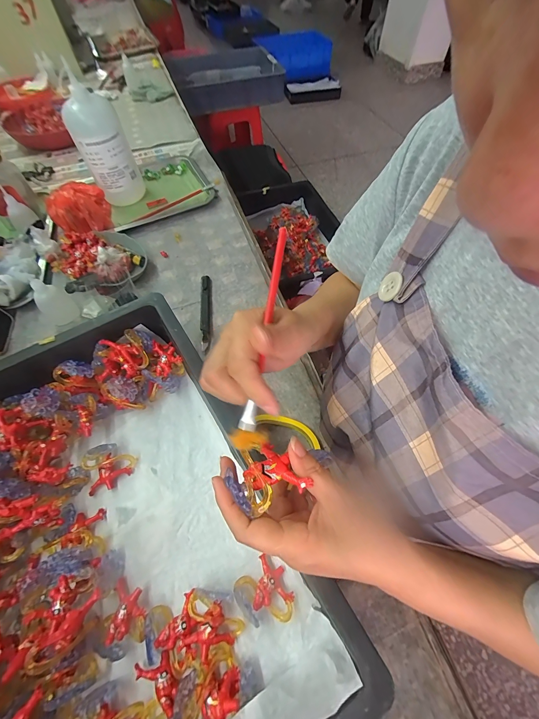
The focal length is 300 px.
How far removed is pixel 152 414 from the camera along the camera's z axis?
1.313 ft

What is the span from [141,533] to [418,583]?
278 mm

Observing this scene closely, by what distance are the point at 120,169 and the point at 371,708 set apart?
785 millimetres

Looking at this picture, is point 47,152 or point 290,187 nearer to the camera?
point 47,152

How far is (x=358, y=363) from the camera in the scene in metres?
0.275

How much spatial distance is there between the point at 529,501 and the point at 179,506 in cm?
31.8

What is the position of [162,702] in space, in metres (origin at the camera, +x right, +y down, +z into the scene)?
(-0.090, 0.289, 0.252)

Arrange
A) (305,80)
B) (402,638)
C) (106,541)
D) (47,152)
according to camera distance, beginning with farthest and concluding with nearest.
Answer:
(305,80) → (47,152) → (106,541) → (402,638)

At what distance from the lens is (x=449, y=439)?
0.183m

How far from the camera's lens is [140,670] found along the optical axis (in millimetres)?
267

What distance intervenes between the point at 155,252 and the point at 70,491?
41.9 cm

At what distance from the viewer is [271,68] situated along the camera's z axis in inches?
54.62

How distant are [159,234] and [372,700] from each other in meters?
0.680

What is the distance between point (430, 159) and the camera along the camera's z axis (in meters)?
0.221

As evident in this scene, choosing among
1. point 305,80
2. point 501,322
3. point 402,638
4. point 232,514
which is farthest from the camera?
point 305,80

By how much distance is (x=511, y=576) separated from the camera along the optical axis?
0.708ft

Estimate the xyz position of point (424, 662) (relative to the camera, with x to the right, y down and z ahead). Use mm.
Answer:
(142, 278, 274)

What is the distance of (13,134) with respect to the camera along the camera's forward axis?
728mm

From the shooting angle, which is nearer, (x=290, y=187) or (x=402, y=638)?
(x=402, y=638)

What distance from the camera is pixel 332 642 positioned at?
242 mm

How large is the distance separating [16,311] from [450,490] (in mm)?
632

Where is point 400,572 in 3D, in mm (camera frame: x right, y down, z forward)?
(86, 140, 196)

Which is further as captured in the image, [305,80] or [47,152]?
[305,80]
